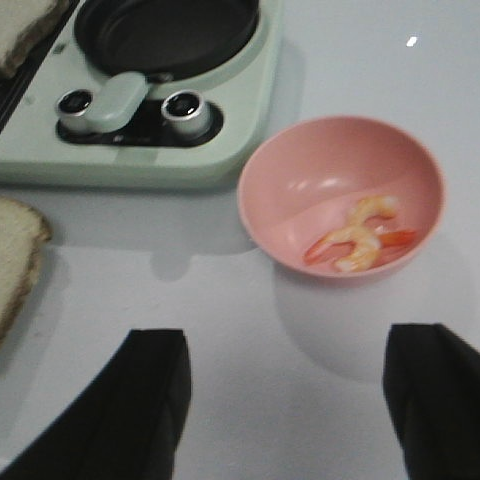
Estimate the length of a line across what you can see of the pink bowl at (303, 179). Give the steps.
Actual span ≈ 12.9 cm
Opposite edges: (238, 197), (444, 197)
Span in pixels = 444 - 238 = 206 px
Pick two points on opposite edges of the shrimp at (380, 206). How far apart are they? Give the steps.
Actual span ≈ 3.5 cm
Opposite edges: (349, 213), (398, 203)
Span in pixels = √((398 - 349)² + (213 - 203)²) = 50 px
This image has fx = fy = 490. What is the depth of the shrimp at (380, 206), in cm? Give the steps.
Distance = focal length · actual span / span in pixels = 490 · 3.5 / 50 = 34.3 cm
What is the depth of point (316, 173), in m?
0.37
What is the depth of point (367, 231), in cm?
34.0
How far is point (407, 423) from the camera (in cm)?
9.9
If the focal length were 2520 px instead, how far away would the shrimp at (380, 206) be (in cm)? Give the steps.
Distance = focal length · actual span / span in pixels = 2520 · 3.5 / 50 = 176.4 cm
